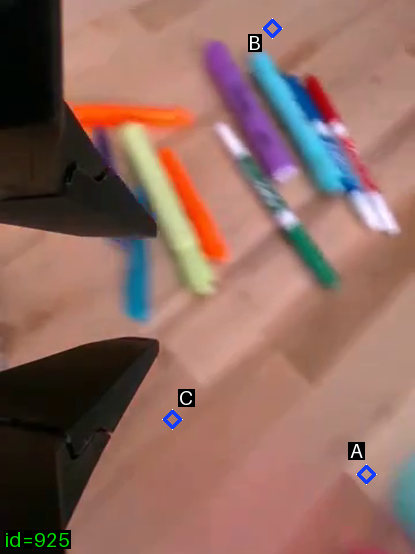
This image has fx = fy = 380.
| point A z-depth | 8.5 in. |
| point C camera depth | 8.4 in. |
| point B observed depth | 11.9 in. |
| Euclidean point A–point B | 13.2 in. |
